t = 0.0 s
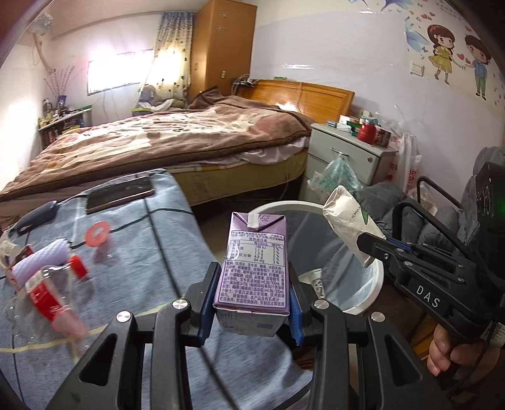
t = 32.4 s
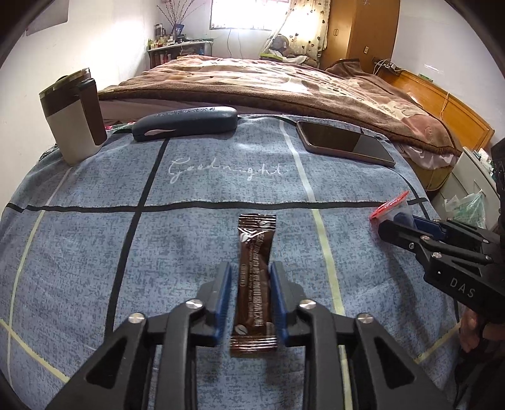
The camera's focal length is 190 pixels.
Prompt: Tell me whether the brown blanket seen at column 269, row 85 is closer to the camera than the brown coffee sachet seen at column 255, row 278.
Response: nope

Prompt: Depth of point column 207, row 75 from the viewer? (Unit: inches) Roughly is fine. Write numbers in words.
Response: twenty-nine inches

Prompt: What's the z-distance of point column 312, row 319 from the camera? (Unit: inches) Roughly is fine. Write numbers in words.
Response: three inches

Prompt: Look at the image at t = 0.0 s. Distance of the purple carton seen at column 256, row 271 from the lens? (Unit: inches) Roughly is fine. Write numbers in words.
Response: four inches

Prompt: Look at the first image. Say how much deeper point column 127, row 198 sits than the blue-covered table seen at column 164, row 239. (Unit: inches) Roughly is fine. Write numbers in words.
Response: three inches

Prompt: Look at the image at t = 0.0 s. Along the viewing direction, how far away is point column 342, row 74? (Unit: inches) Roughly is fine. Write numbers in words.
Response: forty inches

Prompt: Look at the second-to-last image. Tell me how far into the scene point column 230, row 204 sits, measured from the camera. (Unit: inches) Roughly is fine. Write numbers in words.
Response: forty-five inches

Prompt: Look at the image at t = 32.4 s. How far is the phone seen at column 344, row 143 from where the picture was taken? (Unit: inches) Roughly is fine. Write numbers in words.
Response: nine inches

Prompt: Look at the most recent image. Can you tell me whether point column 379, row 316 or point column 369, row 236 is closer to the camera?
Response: point column 379, row 316

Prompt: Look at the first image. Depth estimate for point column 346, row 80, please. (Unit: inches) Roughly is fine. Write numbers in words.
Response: forty inches

